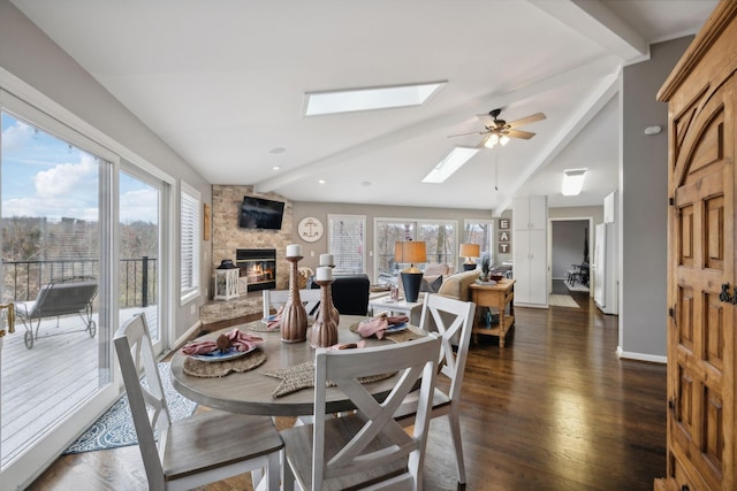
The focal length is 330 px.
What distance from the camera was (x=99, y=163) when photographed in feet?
8.11

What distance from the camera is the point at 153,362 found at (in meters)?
1.50

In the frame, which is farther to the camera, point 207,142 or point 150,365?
point 207,142

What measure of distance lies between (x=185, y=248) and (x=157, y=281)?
35.8 inches

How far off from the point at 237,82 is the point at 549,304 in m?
6.72

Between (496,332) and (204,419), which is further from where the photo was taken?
(496,332)

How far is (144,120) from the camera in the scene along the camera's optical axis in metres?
2.99

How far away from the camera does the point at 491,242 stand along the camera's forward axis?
31.3 feet

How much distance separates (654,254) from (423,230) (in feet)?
18.8

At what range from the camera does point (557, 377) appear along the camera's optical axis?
3.04 metres

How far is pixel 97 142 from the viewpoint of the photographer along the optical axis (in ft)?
7.66

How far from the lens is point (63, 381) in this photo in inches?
83.0

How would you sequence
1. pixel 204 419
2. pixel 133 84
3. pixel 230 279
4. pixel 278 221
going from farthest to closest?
pixel 278 221 → pixel 230 279 → pixel 133 84 → pixel 204 419

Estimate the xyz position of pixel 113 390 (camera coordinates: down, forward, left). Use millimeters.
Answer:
(1115, 2568, 1960)

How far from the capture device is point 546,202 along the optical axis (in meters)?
6.60

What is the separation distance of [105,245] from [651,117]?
5.07 metres

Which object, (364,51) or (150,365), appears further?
(364,51)

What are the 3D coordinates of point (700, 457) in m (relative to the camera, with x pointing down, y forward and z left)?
(0.73, 1.16, -1.15)

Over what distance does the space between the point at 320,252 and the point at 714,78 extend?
7069mm

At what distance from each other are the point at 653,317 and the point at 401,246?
2661 millimetres

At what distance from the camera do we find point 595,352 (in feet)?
12.3

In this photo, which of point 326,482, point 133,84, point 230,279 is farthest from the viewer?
point 230,279

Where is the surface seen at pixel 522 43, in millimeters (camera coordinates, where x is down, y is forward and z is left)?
(-1692, 2791, -1284)
